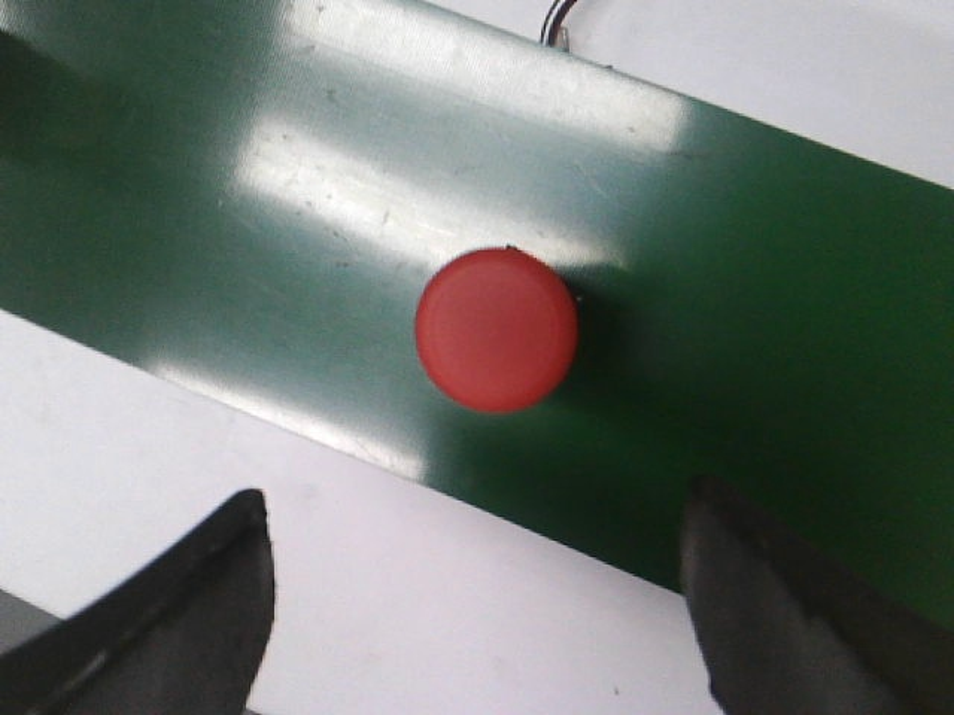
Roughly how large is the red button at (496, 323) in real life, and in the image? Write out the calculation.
Physical size: about 3.7 cm
Edge pixels: (496, 249), (496, 411)
Apparent size = 411 - 249 = 162 px
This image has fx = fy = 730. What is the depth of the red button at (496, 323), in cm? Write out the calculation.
Depth = focal length * physical size / apparent size = 730 * 3.7 / 162 = 16.7 cm
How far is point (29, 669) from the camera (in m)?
0.068
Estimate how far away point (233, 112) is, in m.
0.248
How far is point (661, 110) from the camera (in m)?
0.230
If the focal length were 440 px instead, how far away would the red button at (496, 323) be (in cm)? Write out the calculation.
Depth = focal length * physical size / apparent size = 440 * 3.7 / 162 = 10.0 cm
